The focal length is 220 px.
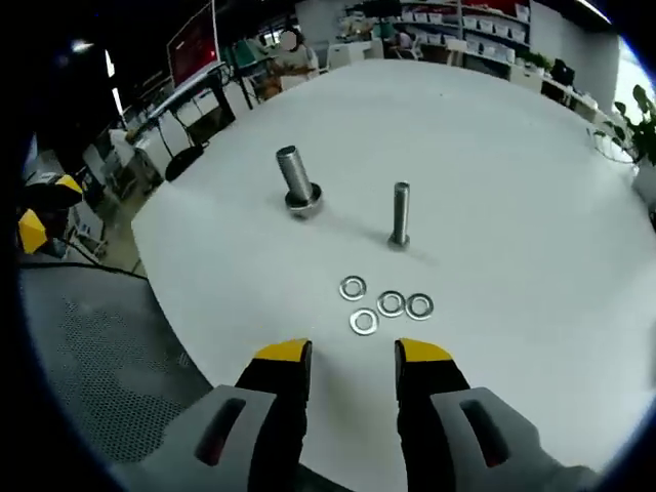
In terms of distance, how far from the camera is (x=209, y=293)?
17.3 cm

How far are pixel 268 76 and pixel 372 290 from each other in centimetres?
266.0

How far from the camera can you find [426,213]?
0.181 metres

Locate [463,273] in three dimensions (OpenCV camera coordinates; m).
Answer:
(0.091, 0.020, 0.144)

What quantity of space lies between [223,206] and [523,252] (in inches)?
12.93

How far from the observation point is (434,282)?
5.73 inches

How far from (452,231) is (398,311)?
8.3cm

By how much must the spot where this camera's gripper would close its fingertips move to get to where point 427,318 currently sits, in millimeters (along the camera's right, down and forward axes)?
(46, -7, 4)

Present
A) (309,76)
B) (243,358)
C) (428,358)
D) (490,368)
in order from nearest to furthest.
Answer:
(428,358), (490,368), (243,358), (309,76)

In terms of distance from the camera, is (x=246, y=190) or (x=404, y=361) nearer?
(x=404, y=361)

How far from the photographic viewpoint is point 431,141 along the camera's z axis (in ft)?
0.806

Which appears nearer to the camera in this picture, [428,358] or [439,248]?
[428,358]

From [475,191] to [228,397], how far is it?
24.4cm

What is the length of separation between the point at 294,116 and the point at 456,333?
443 millimetres

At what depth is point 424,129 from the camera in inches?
10.51

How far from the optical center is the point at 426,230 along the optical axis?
0.562ft

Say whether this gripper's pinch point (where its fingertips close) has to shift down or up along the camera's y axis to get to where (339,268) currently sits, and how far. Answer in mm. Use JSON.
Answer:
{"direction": "up", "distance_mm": 38}

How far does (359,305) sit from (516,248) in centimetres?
14.4

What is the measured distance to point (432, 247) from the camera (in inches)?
6.35

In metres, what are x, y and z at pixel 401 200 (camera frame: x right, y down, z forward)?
(0.036, -0.028, 0.127)

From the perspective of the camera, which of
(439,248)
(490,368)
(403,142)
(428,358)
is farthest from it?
(403,142)

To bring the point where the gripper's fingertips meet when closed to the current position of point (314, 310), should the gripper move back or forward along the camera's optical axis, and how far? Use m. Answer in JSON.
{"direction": "forward", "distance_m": 0.023}

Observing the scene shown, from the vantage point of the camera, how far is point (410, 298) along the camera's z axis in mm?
142

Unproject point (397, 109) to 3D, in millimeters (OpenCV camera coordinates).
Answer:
(96, -242, 320)

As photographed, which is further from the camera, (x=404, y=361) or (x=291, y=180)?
(x=291, y=180)

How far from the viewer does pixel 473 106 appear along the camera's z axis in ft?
1.035

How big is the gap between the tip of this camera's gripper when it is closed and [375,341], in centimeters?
1.2
